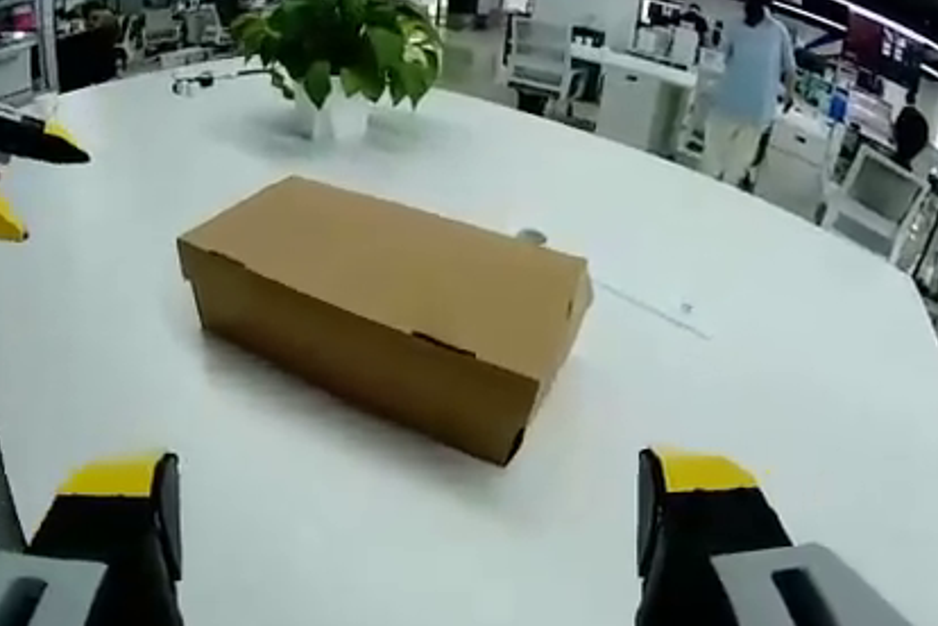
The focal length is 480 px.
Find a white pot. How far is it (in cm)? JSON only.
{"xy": [340, 121], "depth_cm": 84.1}
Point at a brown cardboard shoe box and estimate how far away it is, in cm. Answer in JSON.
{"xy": [427, 318], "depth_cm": 29.3}
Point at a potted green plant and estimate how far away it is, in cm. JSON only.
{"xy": [350, 46], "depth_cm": 72.6}
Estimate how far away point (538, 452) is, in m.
0.310
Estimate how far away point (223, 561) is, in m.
0.223
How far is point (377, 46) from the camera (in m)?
0.705
